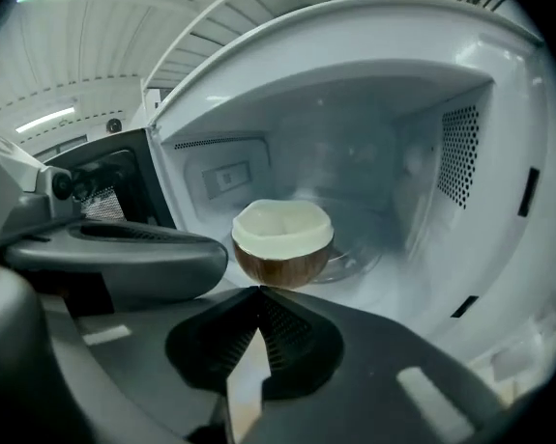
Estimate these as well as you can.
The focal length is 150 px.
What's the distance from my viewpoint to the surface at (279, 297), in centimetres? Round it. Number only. 9
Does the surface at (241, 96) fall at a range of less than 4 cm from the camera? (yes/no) no
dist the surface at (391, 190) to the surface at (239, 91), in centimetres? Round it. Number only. 30
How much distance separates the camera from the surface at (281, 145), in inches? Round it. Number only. 13
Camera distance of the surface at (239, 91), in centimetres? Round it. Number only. 7
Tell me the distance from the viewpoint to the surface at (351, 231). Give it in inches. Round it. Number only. 9
